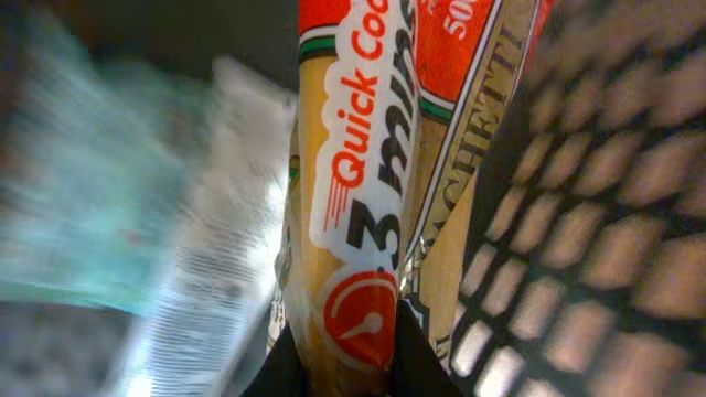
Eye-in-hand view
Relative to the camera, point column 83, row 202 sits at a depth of 175mm.
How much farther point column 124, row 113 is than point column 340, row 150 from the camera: 112mm.
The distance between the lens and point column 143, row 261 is 180mm.
